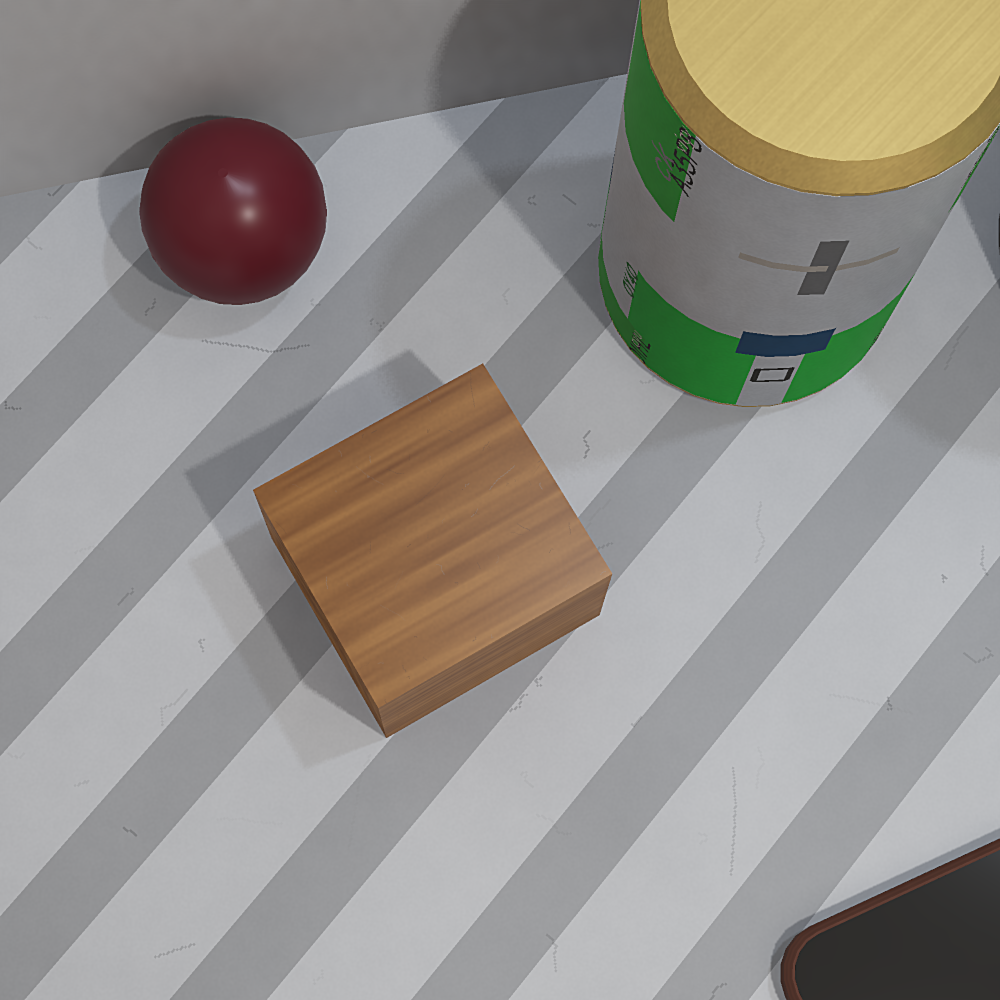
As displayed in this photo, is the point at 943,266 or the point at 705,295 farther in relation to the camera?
the point at 943,266

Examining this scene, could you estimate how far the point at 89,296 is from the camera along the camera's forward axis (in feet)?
1.47

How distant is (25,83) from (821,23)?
16.7cm

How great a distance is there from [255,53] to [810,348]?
0.13m

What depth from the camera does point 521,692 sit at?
42.7 cm

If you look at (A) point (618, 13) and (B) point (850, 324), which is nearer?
(B) point (850, 324)

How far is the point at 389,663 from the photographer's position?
0.39m

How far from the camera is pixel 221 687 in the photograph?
42.6cm

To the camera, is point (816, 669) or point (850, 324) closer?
point (850, 324)

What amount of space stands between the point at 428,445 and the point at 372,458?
0.01 metres

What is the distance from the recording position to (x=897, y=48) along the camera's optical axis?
0.33 meters

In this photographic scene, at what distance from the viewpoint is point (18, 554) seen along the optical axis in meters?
0.43

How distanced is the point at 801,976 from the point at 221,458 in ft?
0.54

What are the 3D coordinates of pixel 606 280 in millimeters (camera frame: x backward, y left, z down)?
(-435, -23, -47)

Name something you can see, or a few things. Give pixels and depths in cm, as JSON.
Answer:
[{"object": "can", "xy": [786, 180], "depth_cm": 33.0}, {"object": "ball", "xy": [233, 211], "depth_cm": 41.3}]

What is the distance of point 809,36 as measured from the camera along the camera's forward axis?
333mm

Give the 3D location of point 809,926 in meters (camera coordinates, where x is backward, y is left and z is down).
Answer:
(-0.412, -0.063, 0.087)

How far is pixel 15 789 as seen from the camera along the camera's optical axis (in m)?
0.42
